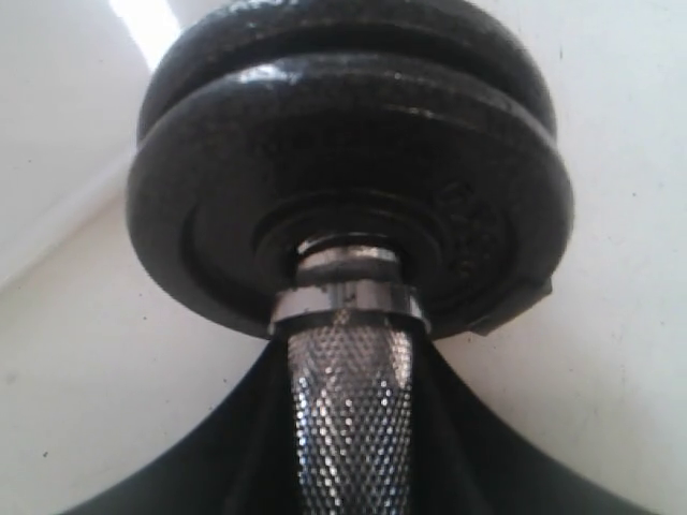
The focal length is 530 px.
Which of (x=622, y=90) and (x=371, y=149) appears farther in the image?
(x=622, y=90)

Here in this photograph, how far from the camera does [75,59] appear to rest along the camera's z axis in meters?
0.18

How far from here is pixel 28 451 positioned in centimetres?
15.3

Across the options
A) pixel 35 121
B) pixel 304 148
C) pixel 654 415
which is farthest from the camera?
pixel 35 121

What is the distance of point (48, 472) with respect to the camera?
150 mm

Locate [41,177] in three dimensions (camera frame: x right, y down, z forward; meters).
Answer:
(-0.098, -0.018, 0.174)

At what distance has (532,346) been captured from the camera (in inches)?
5.82

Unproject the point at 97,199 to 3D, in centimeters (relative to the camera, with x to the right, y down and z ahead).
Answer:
(-8.0, -1.1, 17.4)

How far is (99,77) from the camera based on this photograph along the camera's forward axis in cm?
18.2

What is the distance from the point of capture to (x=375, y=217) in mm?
90

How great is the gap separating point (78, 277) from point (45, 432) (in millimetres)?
47

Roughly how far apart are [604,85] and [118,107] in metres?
0.16

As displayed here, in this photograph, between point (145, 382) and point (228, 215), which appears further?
point (145, 382)

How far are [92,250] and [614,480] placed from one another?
6.49 inches

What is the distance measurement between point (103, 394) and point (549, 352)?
0.423ft

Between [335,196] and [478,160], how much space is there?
2.3 cm

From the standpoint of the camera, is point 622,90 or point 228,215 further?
point 622,90

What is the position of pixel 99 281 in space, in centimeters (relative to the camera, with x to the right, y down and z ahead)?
(-7.8, 1.5, 17.0)

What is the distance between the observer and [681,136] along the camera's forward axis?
0.17 meters

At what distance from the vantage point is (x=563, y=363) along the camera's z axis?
146mm

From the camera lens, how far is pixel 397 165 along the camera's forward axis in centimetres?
8.1

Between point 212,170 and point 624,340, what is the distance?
123 mm

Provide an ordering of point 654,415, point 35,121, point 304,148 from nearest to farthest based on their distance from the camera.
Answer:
point 304,148 → point 654,415 → point 35,121
